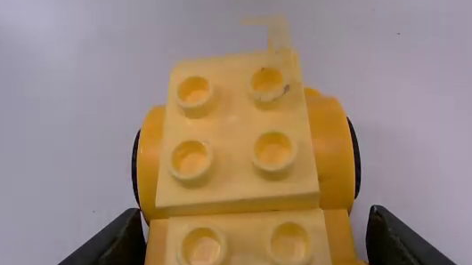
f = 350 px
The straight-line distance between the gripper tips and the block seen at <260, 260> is 3.1 centimetres.
